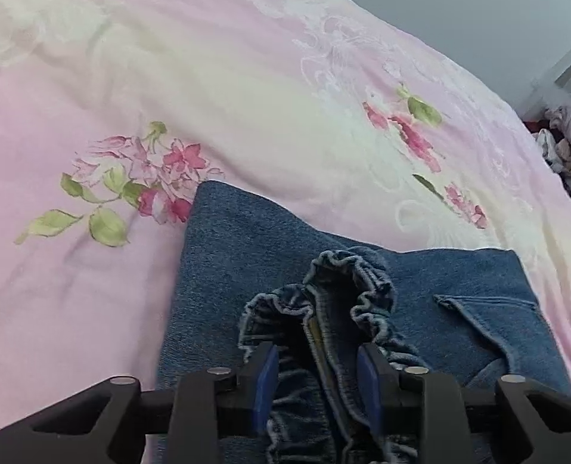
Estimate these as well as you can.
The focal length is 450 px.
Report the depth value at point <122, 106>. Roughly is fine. Its depth is about 0.32 m.
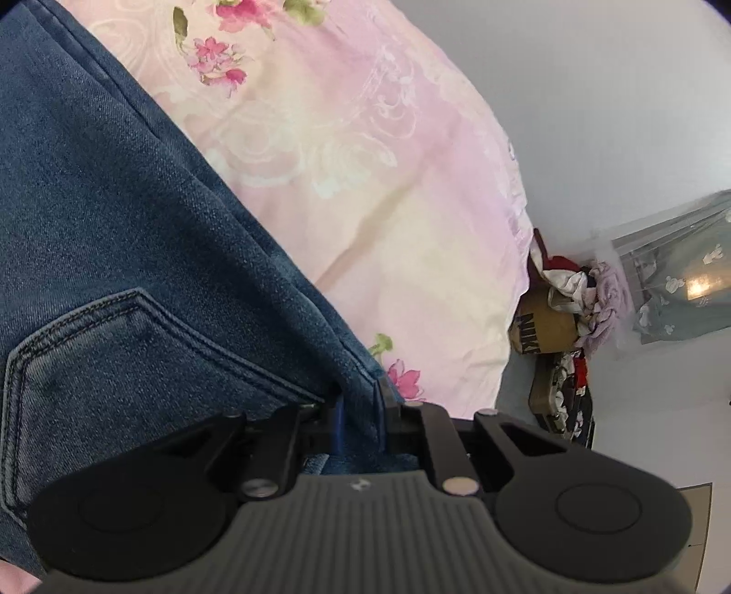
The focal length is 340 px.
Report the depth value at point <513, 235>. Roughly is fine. Its depth is about 0.38 m.
